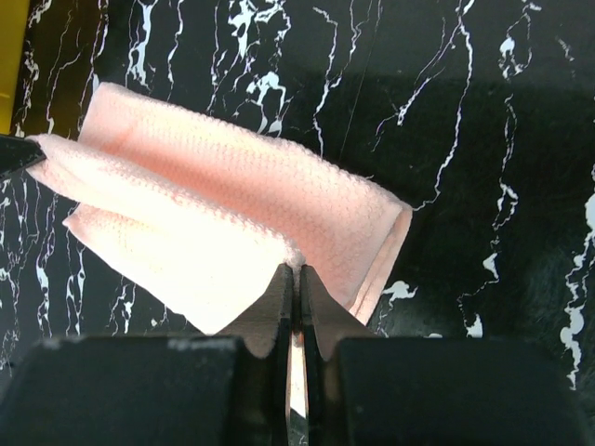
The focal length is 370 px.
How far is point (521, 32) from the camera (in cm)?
17.0
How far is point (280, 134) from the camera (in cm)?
23.0
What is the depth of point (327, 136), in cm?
21.5
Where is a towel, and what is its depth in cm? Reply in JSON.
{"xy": [197, 203], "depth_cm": 18.6}
